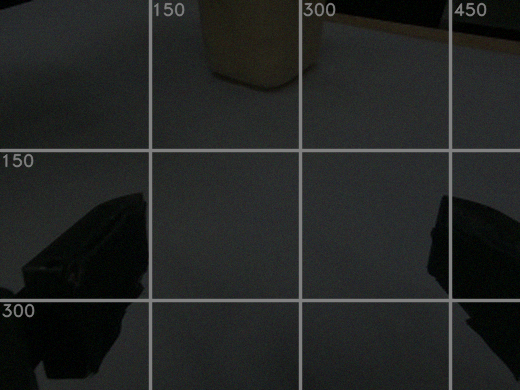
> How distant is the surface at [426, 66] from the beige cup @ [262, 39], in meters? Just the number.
0.160
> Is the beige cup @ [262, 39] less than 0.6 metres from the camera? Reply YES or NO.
YES
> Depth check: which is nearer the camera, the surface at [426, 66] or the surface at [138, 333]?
surface at [138, 333]
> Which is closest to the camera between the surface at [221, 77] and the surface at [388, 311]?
surface at [388, 311]
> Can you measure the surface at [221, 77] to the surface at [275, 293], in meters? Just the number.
0.221
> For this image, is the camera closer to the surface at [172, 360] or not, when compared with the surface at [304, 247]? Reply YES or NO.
YES
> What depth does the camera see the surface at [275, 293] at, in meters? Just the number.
0.159
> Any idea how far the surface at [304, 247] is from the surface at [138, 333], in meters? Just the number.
0.085
